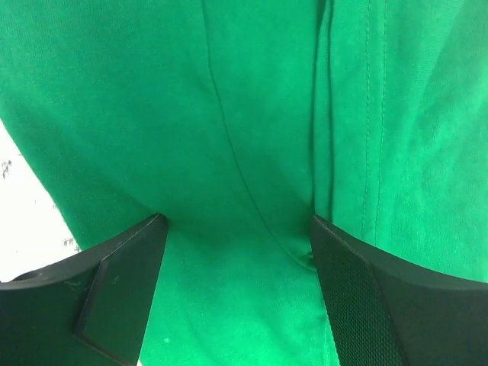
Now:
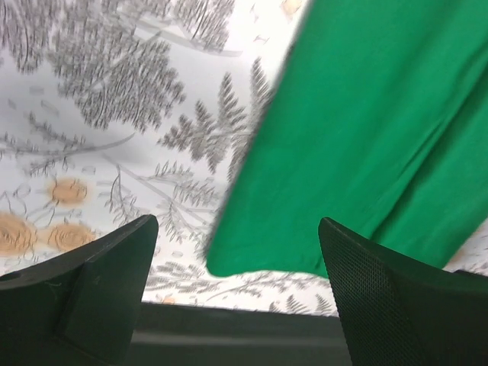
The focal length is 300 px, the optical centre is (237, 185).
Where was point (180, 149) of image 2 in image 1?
out of view
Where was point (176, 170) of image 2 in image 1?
out of view
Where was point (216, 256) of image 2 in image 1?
out of view
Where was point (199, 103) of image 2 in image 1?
out of view
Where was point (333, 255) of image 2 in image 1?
on the gripper
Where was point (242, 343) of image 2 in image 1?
out of view
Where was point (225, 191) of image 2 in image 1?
out of view
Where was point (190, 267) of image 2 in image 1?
out of view
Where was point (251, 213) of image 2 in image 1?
out of view
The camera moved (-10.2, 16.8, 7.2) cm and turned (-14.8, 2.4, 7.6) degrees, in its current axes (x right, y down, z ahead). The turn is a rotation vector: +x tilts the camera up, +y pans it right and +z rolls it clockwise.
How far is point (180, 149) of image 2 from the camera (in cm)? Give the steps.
Same point in image 1: out of view, so can't triangulate
Estimated depth: about 17.6 cm
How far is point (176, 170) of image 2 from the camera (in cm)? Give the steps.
Same point in image 1: out of view, so can't triangulate
Estimated depth: about 18.4 cm
